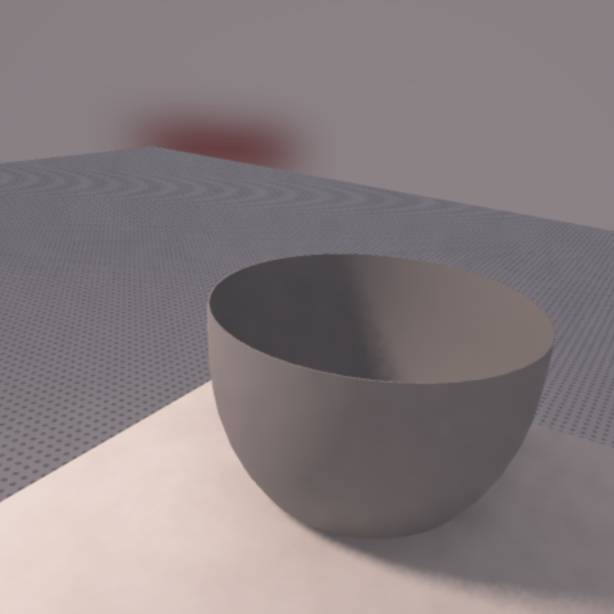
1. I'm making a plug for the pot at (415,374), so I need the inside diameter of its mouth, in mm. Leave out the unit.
254
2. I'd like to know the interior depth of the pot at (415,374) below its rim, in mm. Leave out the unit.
140
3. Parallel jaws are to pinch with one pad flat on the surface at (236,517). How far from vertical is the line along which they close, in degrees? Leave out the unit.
0
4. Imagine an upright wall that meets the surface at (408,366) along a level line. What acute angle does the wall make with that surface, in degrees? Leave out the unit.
22
